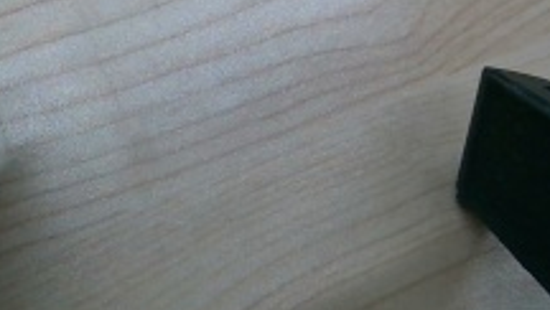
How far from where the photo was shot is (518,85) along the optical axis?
88 mm

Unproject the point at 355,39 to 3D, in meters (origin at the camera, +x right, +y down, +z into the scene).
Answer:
(0.016, -0.024, 0.117)

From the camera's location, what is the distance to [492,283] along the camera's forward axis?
0.345 feet

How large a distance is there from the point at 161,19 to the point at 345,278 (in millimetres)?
62

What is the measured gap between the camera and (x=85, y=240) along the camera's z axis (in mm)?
95

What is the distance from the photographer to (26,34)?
0.10 metres

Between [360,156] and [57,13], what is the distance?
0.221ft

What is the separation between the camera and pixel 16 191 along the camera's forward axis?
9.5 centimetres

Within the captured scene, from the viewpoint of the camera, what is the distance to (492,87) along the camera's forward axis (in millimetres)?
91

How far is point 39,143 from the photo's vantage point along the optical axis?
0.10 m

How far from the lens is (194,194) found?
0.10 metres

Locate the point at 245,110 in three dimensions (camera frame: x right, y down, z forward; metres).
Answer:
(-0.006, -0.009, 0.108)

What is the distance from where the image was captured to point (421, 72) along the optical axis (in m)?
0.12

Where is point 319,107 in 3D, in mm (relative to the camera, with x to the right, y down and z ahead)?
(8, -9, 111)

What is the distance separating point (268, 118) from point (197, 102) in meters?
0.01

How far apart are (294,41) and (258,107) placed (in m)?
0.02

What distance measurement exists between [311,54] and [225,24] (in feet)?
0.06

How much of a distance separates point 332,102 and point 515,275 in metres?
0.04
